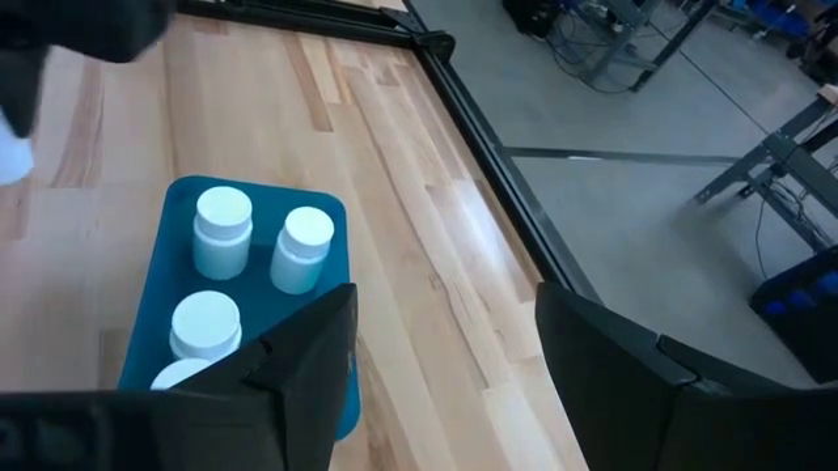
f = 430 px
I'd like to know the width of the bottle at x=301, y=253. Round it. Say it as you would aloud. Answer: four centimetres
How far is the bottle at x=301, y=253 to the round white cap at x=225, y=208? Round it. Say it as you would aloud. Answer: six centimetres
